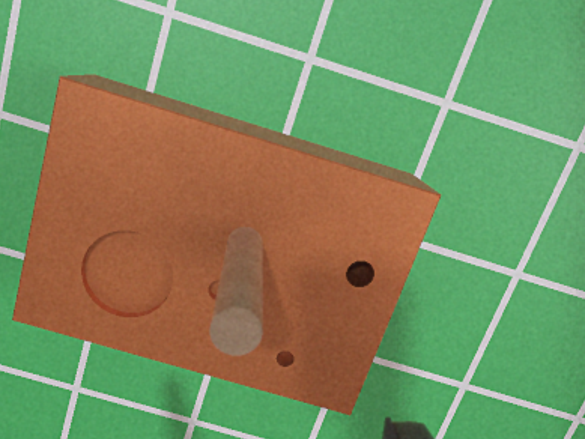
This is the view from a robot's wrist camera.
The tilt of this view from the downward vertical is 14°.
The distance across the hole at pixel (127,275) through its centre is 1 in.
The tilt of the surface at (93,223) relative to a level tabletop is 0°.
